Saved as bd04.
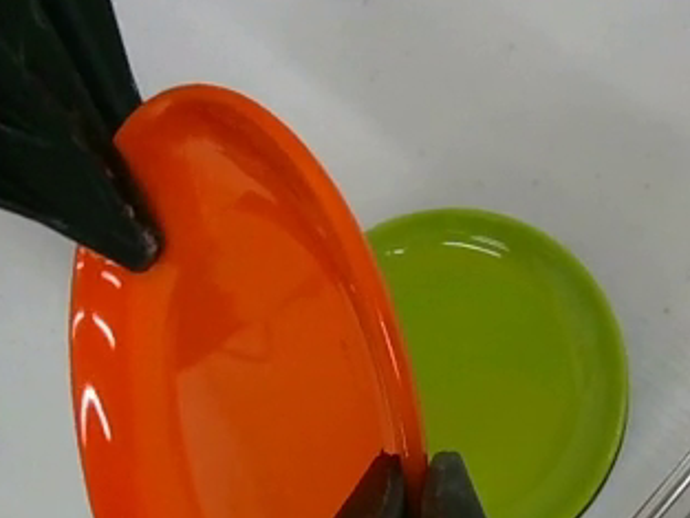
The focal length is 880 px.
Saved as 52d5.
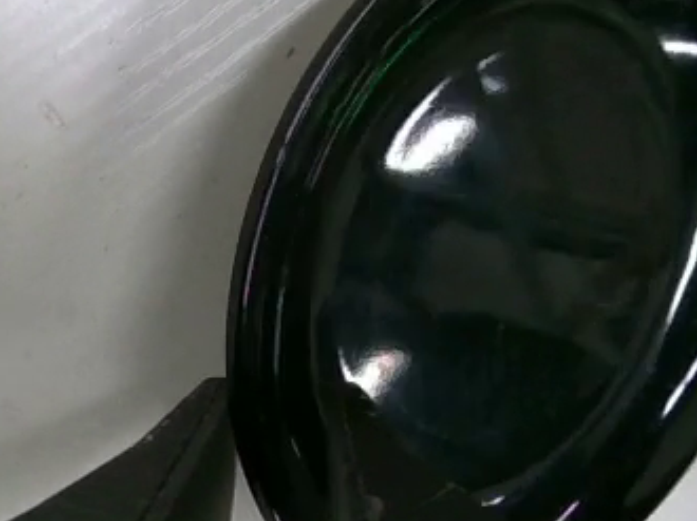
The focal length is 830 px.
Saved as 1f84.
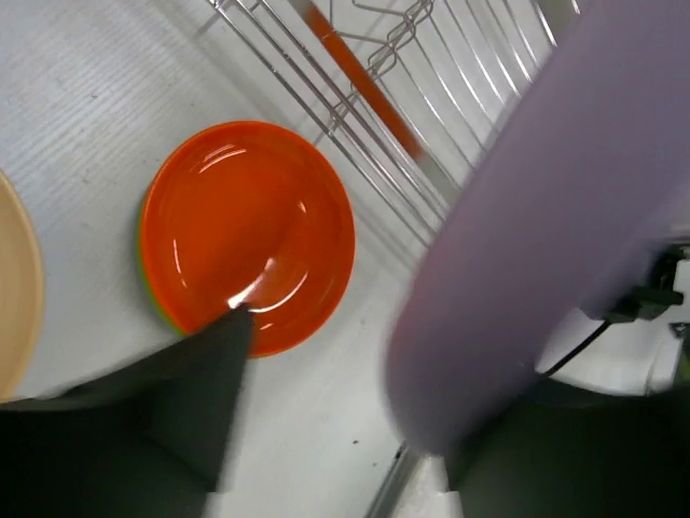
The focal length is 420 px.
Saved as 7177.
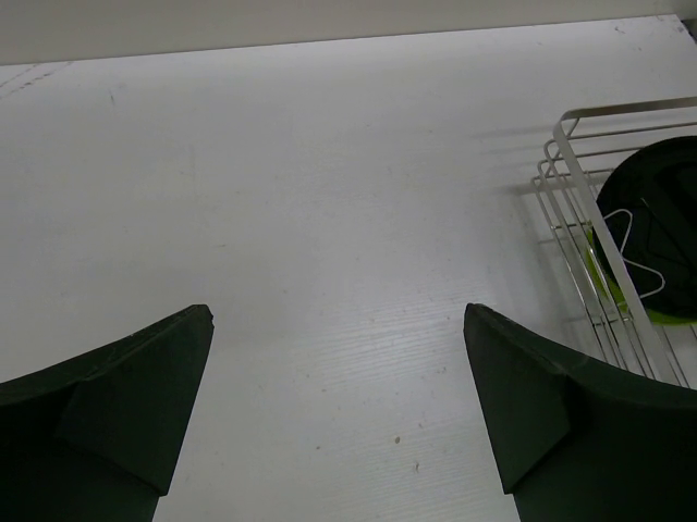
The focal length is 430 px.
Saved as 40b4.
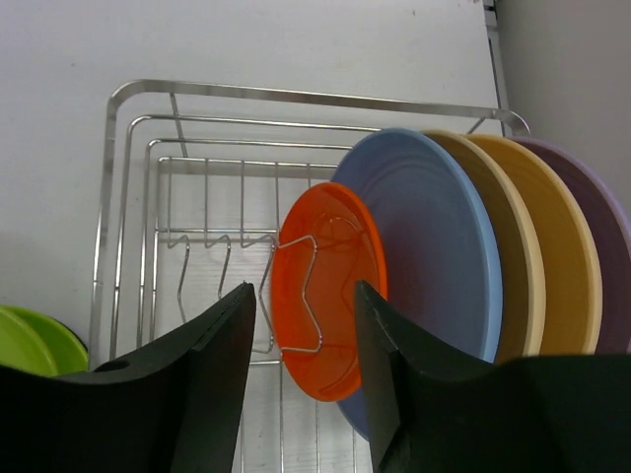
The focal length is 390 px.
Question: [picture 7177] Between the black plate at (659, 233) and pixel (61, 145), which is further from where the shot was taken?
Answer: Of the two, pixel (61, 145) and the black plate at (659, 233), the farther is pixel (61, 145).

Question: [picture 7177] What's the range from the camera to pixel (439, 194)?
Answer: The z-distance from the camera to pixel (439, 194) is 47.7 centimetres.

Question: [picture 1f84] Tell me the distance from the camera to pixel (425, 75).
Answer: The camera sees pixel (425, 75) at a depth of 40.9 centimetres.

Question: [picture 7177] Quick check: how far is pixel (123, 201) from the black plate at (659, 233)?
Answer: The 3D distance between pixel (123, 201) and the black plate at (659, 233) comes to 51.2 centimetres.

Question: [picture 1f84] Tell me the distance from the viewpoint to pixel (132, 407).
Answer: By my estimate, pixel (132, 407) is 5.9 centimetres from the camera.

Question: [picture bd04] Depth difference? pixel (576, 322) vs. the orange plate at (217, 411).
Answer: Pixel (576, 322) sits deeper in the scene than the orange plate at (217, 411), by 13.0 centimetres.

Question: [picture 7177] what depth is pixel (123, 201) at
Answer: The camera's distance to pixel (123, 201) comes out to 44.1 centimetres.

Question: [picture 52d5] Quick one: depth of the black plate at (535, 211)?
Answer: The black plate at (535, 211) is at a depth of 17.9 centimetres.

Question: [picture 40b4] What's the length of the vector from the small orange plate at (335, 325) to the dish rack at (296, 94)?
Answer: As the crow flies, the small orange plate at (335, 325) to the dish rack at (296, 94) is 16.4 centimetres.

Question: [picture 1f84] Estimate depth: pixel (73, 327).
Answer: Pixel (73, 327) lies at roughly 23.9 centimetres from the camera.

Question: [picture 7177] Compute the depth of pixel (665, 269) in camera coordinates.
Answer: Pixel (665, 269) is at a depth of 36.1 centimetres.

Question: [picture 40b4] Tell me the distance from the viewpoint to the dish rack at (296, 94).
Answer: The scene depth at the dish rack at (296, 94) is 26.7 centimetres.

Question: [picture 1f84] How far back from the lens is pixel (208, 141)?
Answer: The depth of pixel (208, 141) is 24.9 centimetres.

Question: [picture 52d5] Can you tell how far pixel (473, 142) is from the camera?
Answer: Seen from the camera, pixel (473, 142) lies at a depth of 16.9 centimetres.

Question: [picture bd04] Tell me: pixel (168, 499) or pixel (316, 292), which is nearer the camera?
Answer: Depth-wise, of pixel (168, 499) and pixel (316, 292), the nearer is pixel (316, 292).

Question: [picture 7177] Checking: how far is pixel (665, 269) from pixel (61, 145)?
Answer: Pixel (665, 269) and pixel (61, 145) are 60.9 centimetres apart.

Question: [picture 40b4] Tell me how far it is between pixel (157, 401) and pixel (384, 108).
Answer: The estimated distance from pixel (384, 108) to pixel (157, 401) is 27.5 centimetres.

